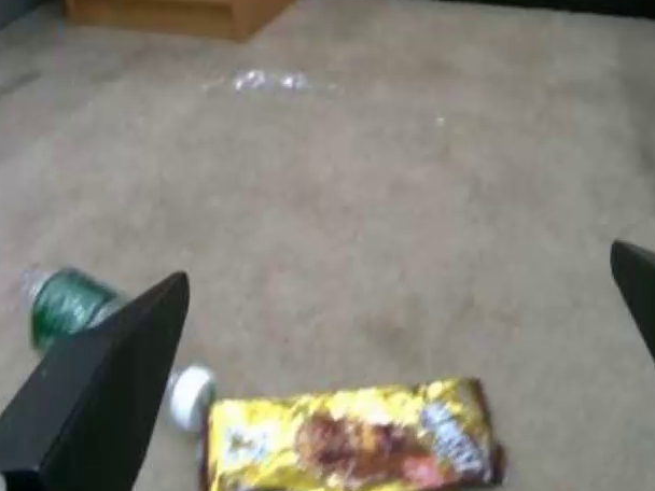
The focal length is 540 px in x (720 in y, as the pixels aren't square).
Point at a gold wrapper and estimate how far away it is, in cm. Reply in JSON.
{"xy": [322, 453], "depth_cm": 35.8}
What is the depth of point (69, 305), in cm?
39.1
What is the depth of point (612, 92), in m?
0.83
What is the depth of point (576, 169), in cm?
66.2
